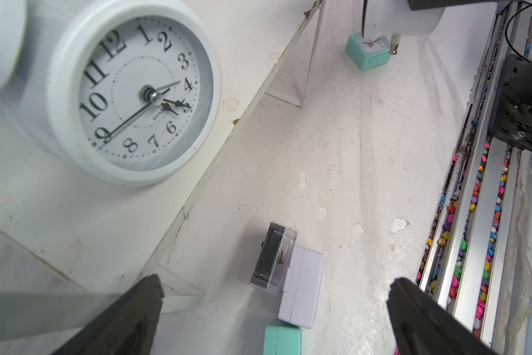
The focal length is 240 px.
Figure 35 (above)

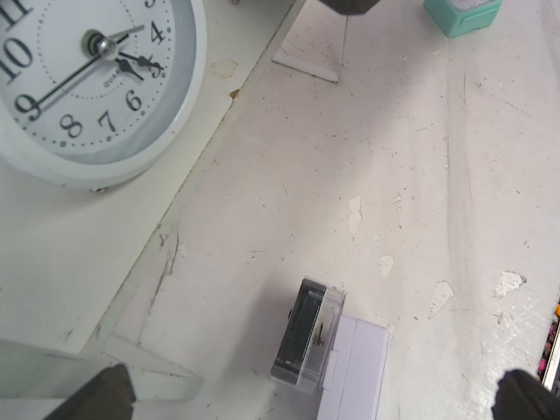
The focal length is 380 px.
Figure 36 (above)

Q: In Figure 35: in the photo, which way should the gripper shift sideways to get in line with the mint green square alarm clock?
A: right
